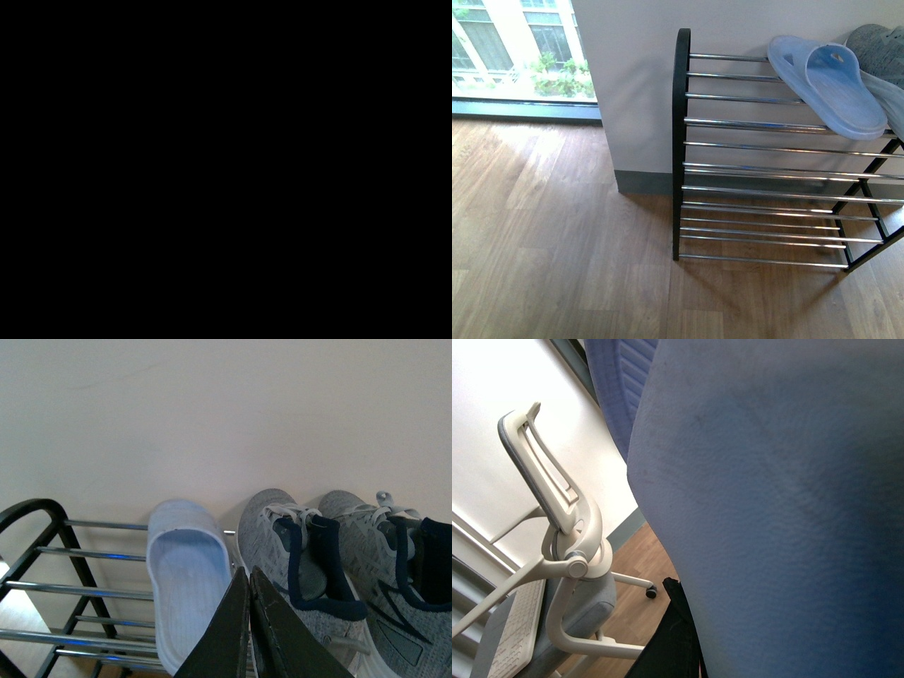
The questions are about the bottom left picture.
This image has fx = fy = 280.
Q: how far away is the pale blue slide at (x=185, y=579) from the camera in this shot
A: 318 millimetres
Q: Tell me the distance between the camera and point (x=214, y=366).
A: 322 millimetres
Q: So how far away from us is point (x=278, y=516) in this picture?
A: 263 millimetres
Q: Is point (x=13, y=375) at less than 600 millimetres from the camera?
A: Yes
Q: Now find how far point (x=392, y=537) is from the pale blue slide at (x=185, y=579).
A: 211 millimetres
Q: For point (x=392, y=537) and point (x=365, y=470), whose distance to the camera is larger?
A: Point (x=365, y=470)
Q: Point (x=392, y=659) closer than point (x=52, y=469)?
A: Yes
Q: Estimate how far point (x=278, y=516) lies from point (x=13, y=375) in the physical scene.
A: 360 millimetres
